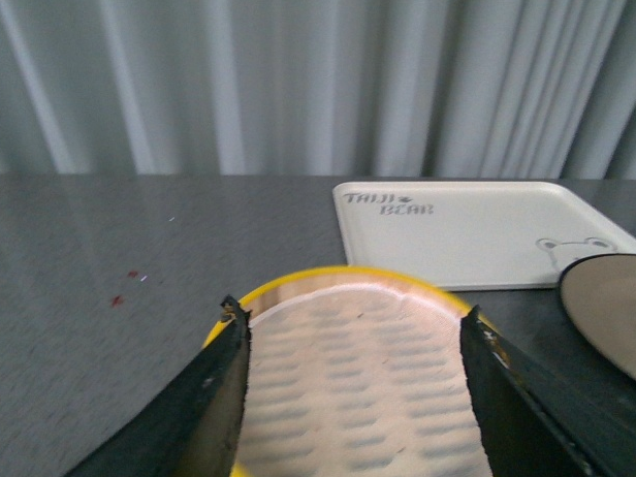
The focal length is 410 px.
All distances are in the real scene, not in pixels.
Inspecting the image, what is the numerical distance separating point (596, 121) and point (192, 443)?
0.824m

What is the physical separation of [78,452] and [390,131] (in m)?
0.583

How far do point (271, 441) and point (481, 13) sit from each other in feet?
1.934

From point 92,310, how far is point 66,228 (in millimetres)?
204

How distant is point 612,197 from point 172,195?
715 millimetres

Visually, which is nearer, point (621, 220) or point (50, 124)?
point (621, 220)

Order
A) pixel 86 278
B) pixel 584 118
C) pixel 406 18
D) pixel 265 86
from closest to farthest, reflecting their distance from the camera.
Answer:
pixel 86 278 → pixel 406 18 → pixel 265 86 → pixel 584 118

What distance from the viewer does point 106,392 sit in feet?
1.051

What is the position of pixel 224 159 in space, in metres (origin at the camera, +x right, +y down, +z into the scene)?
(-0.158, -0.133, 0.695)

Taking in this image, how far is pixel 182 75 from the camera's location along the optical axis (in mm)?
631

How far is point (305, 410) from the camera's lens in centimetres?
28.4

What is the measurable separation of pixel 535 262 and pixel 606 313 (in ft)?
0.416

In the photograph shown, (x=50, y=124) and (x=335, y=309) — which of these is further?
(x=50, y=124)

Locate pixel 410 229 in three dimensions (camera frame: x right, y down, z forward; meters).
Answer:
(0.126, -0.012, 0.565)

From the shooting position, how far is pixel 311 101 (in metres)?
0.654

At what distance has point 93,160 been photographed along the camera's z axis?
0.706 m

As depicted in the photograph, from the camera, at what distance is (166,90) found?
642 mm

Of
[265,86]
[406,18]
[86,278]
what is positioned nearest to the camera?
[86,278]

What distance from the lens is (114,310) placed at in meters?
0.407

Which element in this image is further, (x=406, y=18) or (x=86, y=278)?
(x=406, y=18)

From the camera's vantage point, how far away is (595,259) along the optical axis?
42.2 cm

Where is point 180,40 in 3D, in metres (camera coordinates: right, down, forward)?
(-0.202, -0.289, 0.600)

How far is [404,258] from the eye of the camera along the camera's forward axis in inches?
19.66
